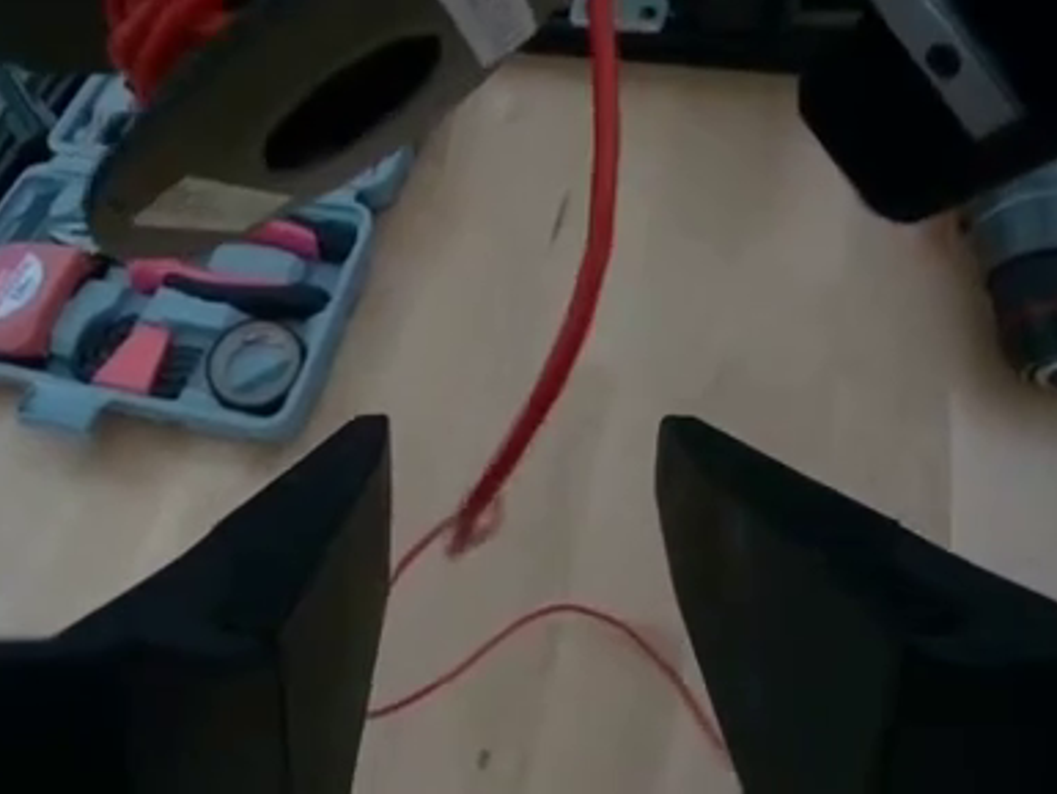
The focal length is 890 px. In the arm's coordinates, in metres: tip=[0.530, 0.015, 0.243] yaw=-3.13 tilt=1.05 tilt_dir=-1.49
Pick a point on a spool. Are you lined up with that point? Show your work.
Spool: pixel (336, 70)
Where the gripper would land, going straight down: below the image
Gap right in the image ≈ -0.018 m
Gap up in the image ≈ 0.029 m
Image right, in the arm's axes = (cos(yaw), sin(yaw)) = (cos(-3.13), sin(-3.13)) = (-1.000, -0.012)
Image up, in the arm's axes = (-sin(yaw), cos(yaw)) = (0.012, -1.000)
Move = gap right × image right + gap up × image up = -0.018 × (-1.000, -0.012) + 0.029 × (0.012, -1.000) = (0.018, -0.029) m
Target = tip + move = (0.530, 0.015) + (0.018, -0.029) = (0.548, -0.014) m
Distance to move = √(0.018² + (-0.029)²) = 0.034 m
Lined up (within 0.02 m)? 0.034 ≥ 0.02, so no
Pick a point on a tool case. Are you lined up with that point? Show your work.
Tool case: pixel (196, 331)
Where the gripper would land, going straight down: below the image
Gap right in the image ≈ -0.150 m
Gap up in the image ≈ 0.194 m
Image right, in the arm's axes = (cos(yaw), sin(yaw)) = (cos(-3.13), sin(-3.13)) = (-1.000, -0.012)
Image up, in the arm's axes = (-sin(yaw), cos(yaw)) = (0.012, -1.000)
Move = gap right × image right + gap up × image up = -0.150 × (-1.000, -0.012) + 0.194 × (0.012, -1.000) = (0.152, -0.192) m
Target = tip + move = (0.530, 0.015) + (0.152, -0.192) = (0.682, -0.177) m
Distance to move = √(0.152² + (-0.192)²) = 0.245 m
Lined up (within 0.02 m)? 0.245 ≥ 0.02, so no
